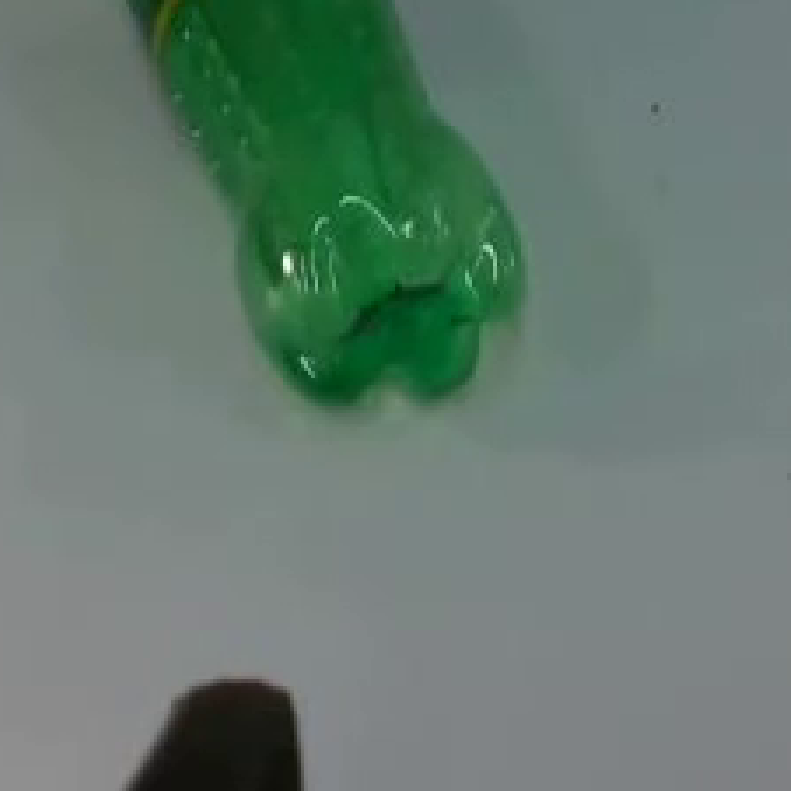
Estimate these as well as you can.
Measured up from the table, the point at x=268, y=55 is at 5.2 cm.
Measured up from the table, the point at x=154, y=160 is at 0.0 cm.
